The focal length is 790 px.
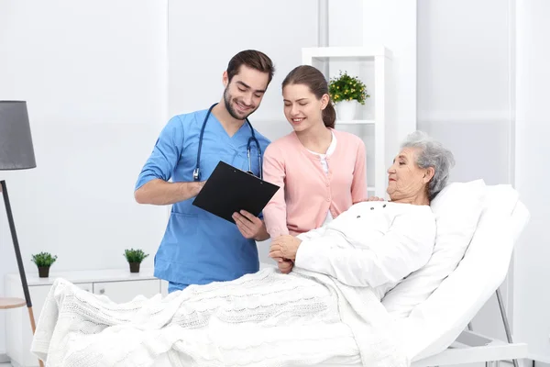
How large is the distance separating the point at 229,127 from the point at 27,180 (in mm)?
2255

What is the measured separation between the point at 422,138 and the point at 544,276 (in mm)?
1062

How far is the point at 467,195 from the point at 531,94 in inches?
40.8

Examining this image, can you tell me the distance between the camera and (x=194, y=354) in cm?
216

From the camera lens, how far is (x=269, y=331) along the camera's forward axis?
2307 mm

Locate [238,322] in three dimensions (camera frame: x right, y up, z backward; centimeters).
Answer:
(-11, -42, -237)

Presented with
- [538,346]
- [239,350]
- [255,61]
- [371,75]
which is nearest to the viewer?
[239,350]

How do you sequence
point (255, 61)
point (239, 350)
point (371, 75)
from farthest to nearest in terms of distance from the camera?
1. point (371, 75)
2. point (255, 61)
3. point (239, 350)

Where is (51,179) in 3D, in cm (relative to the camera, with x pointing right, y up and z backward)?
(-135, 2, -477)

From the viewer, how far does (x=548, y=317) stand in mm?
3453

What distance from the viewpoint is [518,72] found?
11.8 feet

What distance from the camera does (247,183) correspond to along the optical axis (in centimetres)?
254

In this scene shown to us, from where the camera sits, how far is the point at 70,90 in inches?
189

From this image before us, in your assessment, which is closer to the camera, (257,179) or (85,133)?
(257,179)

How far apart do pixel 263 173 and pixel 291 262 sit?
377mm

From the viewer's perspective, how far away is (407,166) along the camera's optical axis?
2.82m

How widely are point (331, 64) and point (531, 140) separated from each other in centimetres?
135

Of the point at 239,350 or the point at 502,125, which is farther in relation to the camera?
the point at 502,125

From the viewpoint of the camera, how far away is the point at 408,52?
14.1 feet

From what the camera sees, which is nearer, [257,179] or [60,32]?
[257,179]

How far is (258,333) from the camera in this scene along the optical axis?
2281 mm

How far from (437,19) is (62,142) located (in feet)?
7.61

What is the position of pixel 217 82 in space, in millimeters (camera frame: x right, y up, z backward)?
(-348, 615, -4797)
